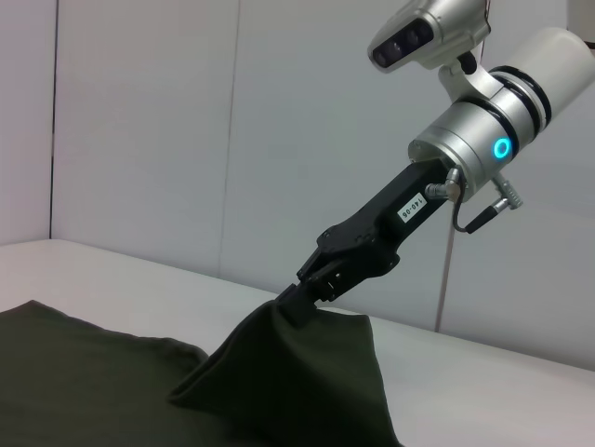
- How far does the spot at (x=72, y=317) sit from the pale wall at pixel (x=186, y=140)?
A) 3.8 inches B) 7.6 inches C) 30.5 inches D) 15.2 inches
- D
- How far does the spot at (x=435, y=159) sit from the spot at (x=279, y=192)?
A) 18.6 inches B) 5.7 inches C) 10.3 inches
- A
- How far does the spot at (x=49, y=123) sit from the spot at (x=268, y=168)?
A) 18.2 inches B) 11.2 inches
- A
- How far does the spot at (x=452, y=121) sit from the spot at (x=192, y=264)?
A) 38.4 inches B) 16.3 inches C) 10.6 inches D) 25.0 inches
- D
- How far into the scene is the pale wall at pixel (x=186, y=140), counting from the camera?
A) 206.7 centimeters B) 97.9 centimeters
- B
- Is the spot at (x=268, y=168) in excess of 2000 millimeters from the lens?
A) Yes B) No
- B
